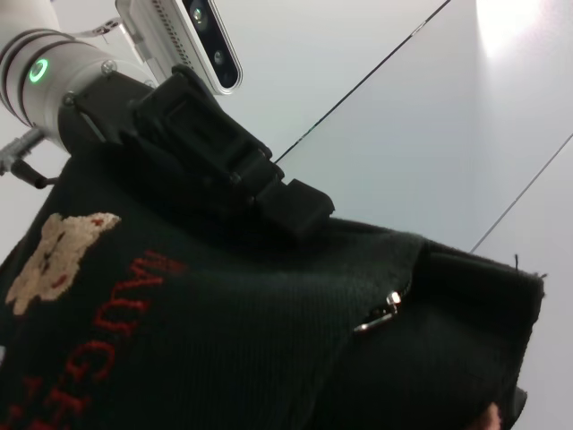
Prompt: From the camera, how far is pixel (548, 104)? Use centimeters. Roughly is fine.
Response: 78 cm.

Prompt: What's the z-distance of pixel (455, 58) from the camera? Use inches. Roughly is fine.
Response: 34 in.

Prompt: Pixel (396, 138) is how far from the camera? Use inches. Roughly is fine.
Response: 33 in.

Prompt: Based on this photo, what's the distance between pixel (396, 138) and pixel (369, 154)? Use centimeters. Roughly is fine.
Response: 5 cm.

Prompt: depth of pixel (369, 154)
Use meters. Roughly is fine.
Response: 0.84 m.

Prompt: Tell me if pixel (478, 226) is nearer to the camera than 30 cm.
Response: Nope.

